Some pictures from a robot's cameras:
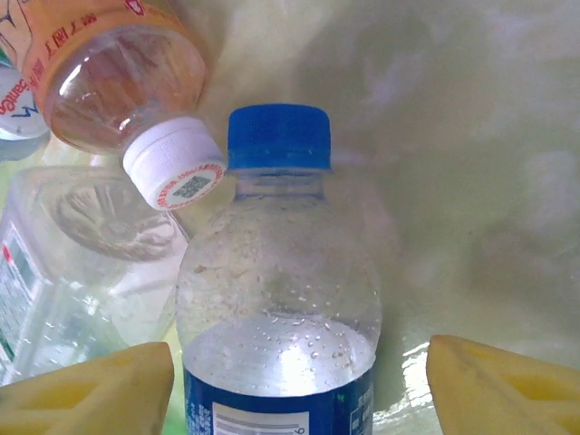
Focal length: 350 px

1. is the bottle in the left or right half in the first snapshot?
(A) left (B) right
A
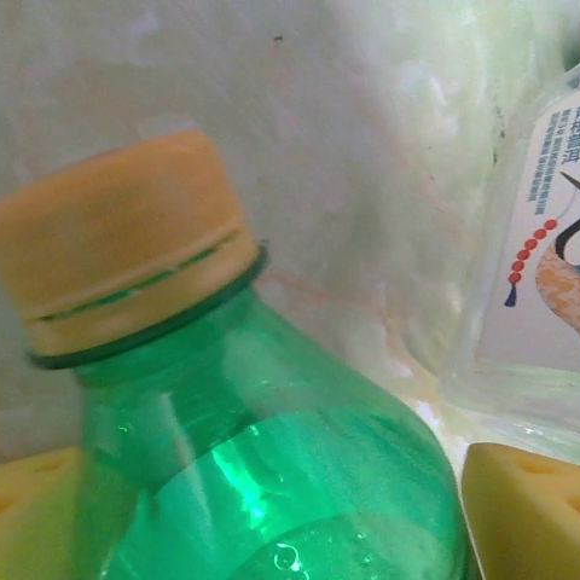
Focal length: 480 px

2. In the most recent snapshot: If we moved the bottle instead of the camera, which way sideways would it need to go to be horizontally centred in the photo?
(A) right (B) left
B
